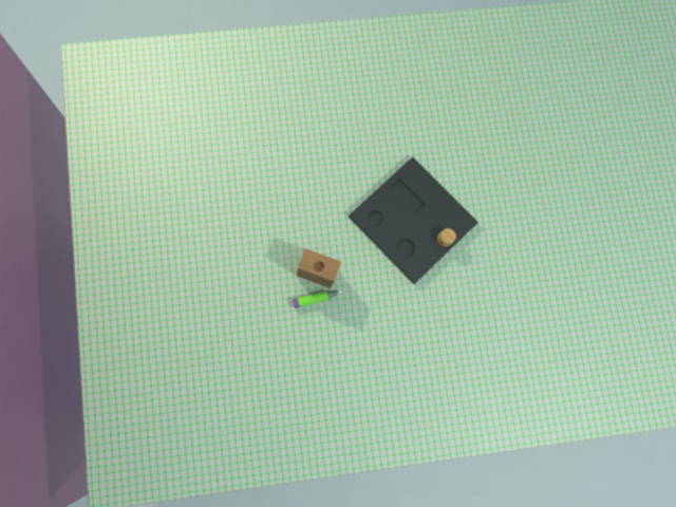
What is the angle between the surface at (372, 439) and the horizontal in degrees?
0

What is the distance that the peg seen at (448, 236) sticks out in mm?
24

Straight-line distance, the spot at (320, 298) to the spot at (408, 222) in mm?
209

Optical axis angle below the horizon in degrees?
77

